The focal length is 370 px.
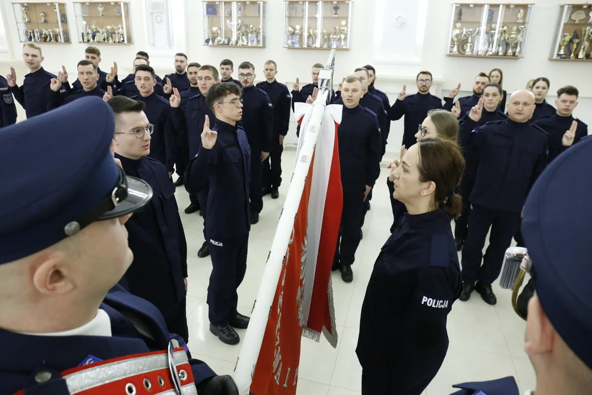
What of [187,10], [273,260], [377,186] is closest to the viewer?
[273,260]

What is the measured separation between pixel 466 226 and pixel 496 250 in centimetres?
99

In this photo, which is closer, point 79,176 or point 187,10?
point 79,176

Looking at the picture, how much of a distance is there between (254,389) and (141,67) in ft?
13.6

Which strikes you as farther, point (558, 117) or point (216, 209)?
point (558, 117)

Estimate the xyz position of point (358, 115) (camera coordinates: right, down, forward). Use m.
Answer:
(0.58, -0.77, 3.49)

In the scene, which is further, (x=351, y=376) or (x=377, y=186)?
(x=377, y=186)

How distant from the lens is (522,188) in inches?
118

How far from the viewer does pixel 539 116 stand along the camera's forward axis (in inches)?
191

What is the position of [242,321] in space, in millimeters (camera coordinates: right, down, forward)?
(-394, 912, 2750)

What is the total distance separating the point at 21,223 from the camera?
0.58m

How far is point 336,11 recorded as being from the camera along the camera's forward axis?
6758mm

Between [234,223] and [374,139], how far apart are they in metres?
1.66

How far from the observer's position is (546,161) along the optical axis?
123 inches

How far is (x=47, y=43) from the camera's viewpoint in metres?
8.32

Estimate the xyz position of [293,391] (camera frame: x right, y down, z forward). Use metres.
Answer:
(-0.01, 0.86, 1.66)

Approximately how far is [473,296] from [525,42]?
16.2 feet

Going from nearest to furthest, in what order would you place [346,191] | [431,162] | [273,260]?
1. [273,260]
2. [431,162]
3. [346,191]

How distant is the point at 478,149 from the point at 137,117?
8.90ft

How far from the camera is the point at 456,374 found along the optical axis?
243 centimetres

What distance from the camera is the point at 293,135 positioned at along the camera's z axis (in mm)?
7801

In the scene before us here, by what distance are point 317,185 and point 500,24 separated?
19.7 ft

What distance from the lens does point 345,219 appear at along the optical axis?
3.49 m
